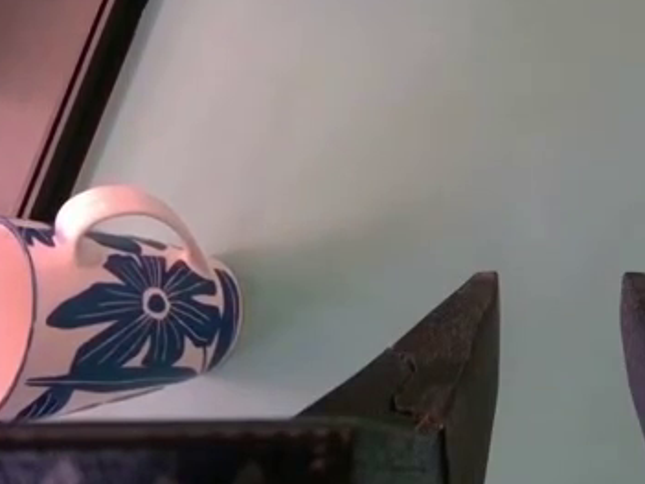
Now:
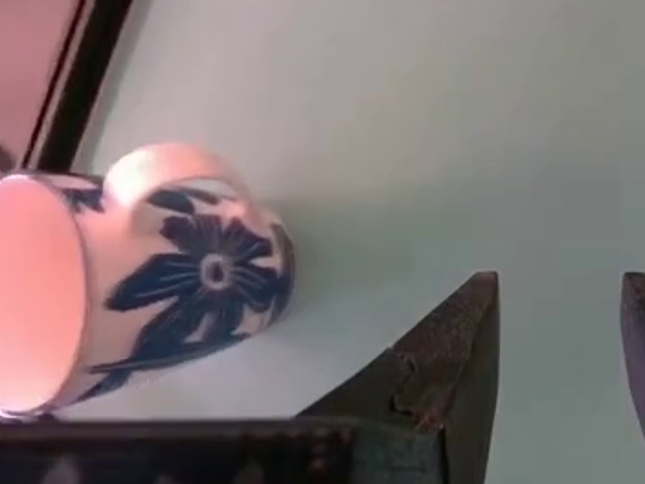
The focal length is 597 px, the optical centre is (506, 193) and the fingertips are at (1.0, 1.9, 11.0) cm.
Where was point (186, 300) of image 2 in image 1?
[125, 325]
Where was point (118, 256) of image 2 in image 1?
[61, 282]
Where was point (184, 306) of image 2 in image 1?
[124, 331]
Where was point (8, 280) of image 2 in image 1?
out of view
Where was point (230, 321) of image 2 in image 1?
[171, 351]
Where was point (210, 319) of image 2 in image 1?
[150, 346]
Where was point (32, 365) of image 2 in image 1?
out of view
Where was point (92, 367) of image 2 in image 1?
[31, 379]
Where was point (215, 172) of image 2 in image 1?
[159, 212]
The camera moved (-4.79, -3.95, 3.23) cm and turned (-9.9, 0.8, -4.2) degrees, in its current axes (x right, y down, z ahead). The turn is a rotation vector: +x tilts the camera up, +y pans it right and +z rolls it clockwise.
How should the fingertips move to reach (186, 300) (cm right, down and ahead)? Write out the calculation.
Match in image 1: (125, 325)
Lens distortion: small
Without the rotation = (125, 325) rotated by (9.9, -0.8, 4.2) degrees = (116, 193)
Parallax in y = 193 - 300 = -107 px
Pixels from centre = 193 - 193 = 0 px
Depth = (focal length * move down - pixels from centre * move ahead) / parallax = (597 * (-3.95) - 0 * 3.23) / (-107) = (-2358.15 - 0) / (-107) = -2358.15 / (-107) = 22.0 cm
Right of the camera ~ -11.9 cm
Down from the camera ~ 4.0 cm
From the fingertips = (right, down, depth) - fingertips = (-11.9, 4.0, 22.0) - (1.0, 1.9, 11.0) = (-12.9, 2.1, 11.0) cm
Is that point where the fingertips would close? no
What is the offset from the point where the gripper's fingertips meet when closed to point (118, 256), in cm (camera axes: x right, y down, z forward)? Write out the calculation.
Match in image 1: (61, 282)
Lens distortion: small
Without the rotation = (61, 282) rotated by (9.9, -0.8, 4.2) degrees = (49, 145)
Parallax in y = 145 - 256 = -111 px
Pixels from centre = 145 - 193 = -48 px
Depth = (focal length * move down - pixels from centre * move ahead) / parallax = (597 * (-3.95) - (-48) * 3.23) / (-111) = (-2358.15 - (-155.04)) / (-111) = -2203.11 / (-111) = 19.8 cm
Right of the camera = (x - centre x) * depth / focal length = (118 - 506) * 19.8 / 597 = -12.9 cm
Down from the camera = (y - centre y) * depth / focal length = (256 - 193) * 19.8 / 597 = 2.1 cm
From the fingertips = (right, down, depth) - fingertips = (-12.9, 2.1, 19.8) - (1.0, 1.9, 11.0) = (-13.9, 0.2, 8.8) cm
Is that point where the fingertips would close? no
